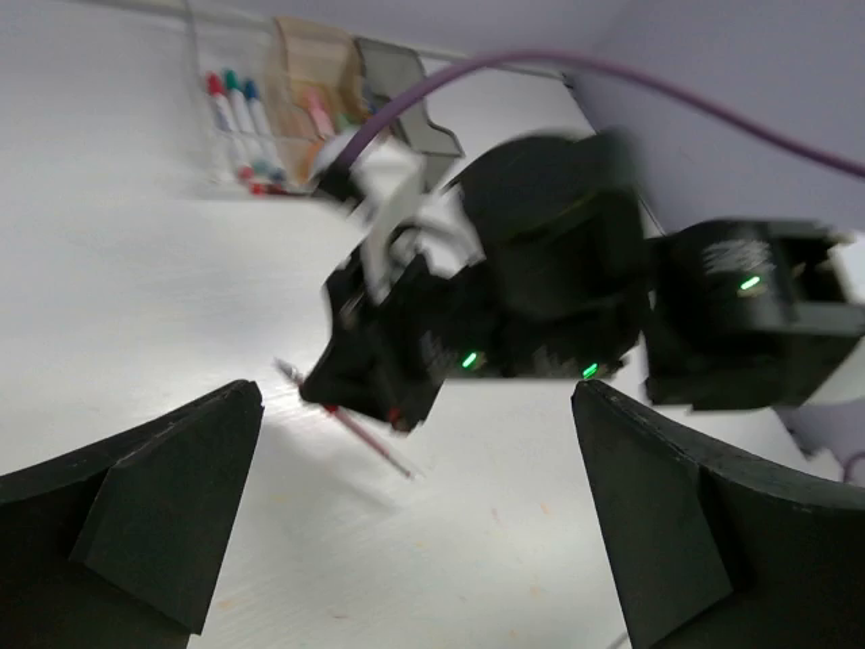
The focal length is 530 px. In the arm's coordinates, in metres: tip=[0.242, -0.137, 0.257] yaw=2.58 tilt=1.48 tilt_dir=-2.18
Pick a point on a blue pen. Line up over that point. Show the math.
Blue pen: pixel (260, 118)
Going straight down, the gripper lands at: (249, 548)
Error right in the picture: about -0.063 m (measured in the arm's xy plane; from this camera angle, the point appears right of the landing spot)
Error up in the picture: about 0.375 m
Picture right, in the arm's axes = (cos(yaw), sin(yaw)) = (cos(2.58), sin(2.58)) = (-0.846, 0.533)
Picture up, in the arm's axes = (-sin(yaw), cos(yaw)) = (-0.533, -0.846)
Move = error right * picture right + error up * picture up = -0.063 * (-0.846, 0.533) + 0.375 * (-0.533, -0.846) = (-0.147, -0.351) m
Target = tip + move = (0.242, -0.137) + (-0.147, -0.351) = (0.095, -0.488) m
Length of the move = sqrt((-0.147)^2 + (-0.351)^2) = 0.381 m
Lined up to begin with (within 0.02 m)? 0.381 >= 0.02, so no
